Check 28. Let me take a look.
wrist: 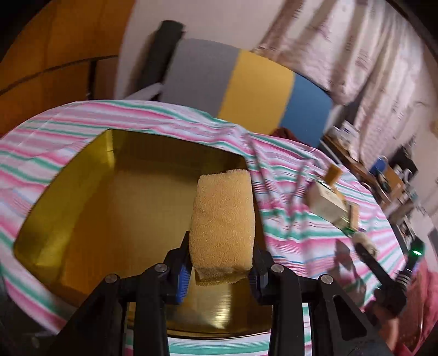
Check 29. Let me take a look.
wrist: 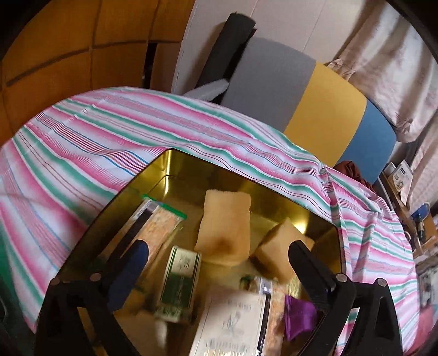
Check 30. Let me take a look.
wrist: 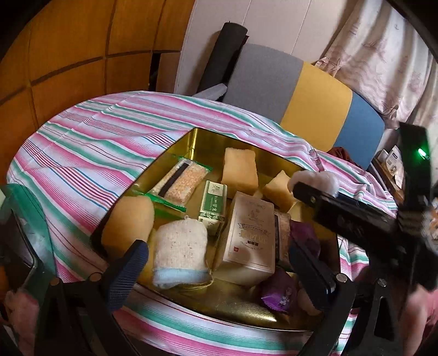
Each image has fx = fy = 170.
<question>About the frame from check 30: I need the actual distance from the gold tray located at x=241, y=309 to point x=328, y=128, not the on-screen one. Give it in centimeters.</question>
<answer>About 106.6 centimetres.</answer>
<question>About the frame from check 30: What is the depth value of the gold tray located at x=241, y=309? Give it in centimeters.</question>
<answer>Maybe 15.2 centimetres.</answer>
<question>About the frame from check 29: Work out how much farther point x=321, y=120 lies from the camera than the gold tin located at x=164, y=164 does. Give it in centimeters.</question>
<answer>The gap is 49.4 centimetres.</answer>
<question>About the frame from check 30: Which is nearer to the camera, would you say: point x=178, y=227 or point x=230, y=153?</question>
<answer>Point x=178, y=227 is closest.</answer>
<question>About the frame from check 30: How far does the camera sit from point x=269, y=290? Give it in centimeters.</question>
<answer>It's 13.5 centimetres away.</answer>
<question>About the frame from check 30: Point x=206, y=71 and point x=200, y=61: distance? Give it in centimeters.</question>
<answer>That's roughly 23.4 centimetres.</answer>
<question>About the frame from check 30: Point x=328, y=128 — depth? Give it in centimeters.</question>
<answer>I'd say 81.5 centimetres.</answer>
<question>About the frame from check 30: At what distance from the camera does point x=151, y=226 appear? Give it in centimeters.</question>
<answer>Point x=151, y=226 sits about 16.3 centimetres away.</answer>
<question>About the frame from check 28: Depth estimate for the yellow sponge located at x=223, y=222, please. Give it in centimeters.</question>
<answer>Close to 8.8 centimetres.</answer>
